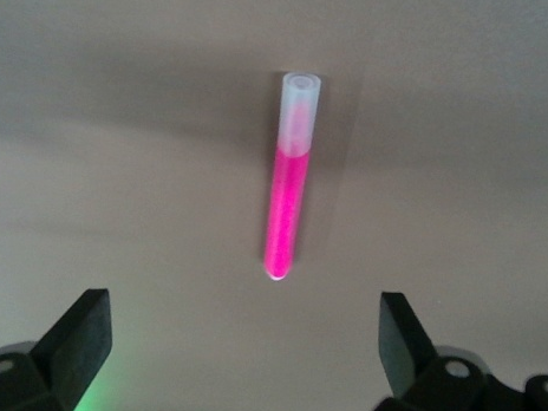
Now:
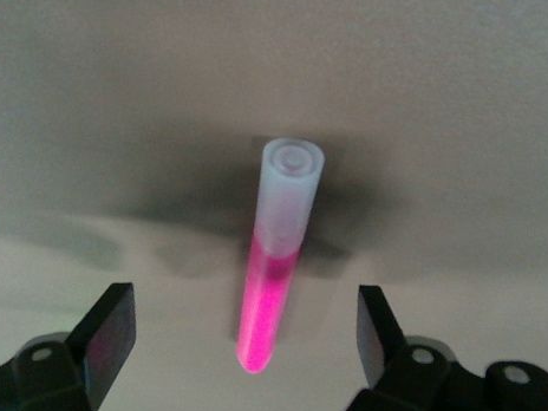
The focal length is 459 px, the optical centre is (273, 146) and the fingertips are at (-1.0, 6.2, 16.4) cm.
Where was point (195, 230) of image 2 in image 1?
[213, 139]
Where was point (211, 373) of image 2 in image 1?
[239, 286]
